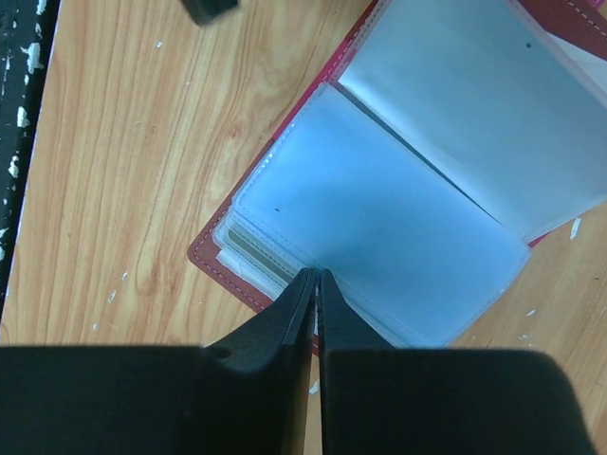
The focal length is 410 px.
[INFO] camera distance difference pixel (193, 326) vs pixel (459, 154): 4 centimetres
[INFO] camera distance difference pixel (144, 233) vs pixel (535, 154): 4 centimetres
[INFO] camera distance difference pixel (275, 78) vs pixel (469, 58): 2 centimetres
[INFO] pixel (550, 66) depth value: 13 centimetres
